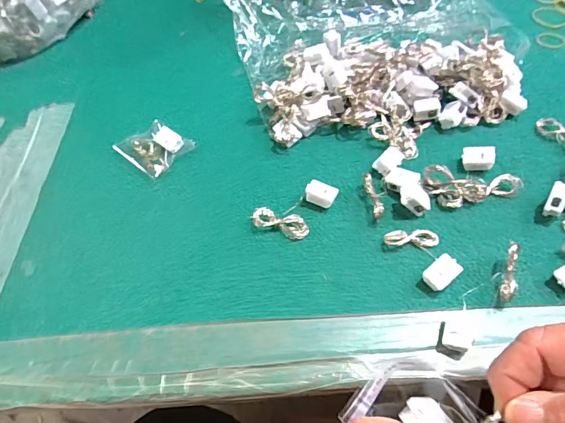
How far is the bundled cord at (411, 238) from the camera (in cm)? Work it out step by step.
Edges: (383, 237), (439, 239)
Actual span ≈ 4.9 cm
Span in the image = √((439 - 383)² + (239 - 237)²) = 56 px
Focal length ≈ 410 px
Distance = focal length · actual span / span in the image = 410 · 4.9 / 56 = 35.9 cm
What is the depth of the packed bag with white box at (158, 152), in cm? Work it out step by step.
Edges: (112, 147), (194, 144)
Actual span ≈ 8.8 cm
Span in the image = √((194 - 112)² + (147 - 144)²) = 82 px
Distance = focal length · actual span / span in the image = 410 · 8.8 / 82 = 44.0 cm
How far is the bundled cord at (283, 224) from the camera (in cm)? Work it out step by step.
Edges: (252, 214), (309, 232)
Actual span ≈ 5.5 cm
Span in the image = √((309 - 252)² + (232 - 214)²) = 60 px
Distance = focal length · actual span / span in the image = 410 · 5.5 / 60 = 37.6 cm
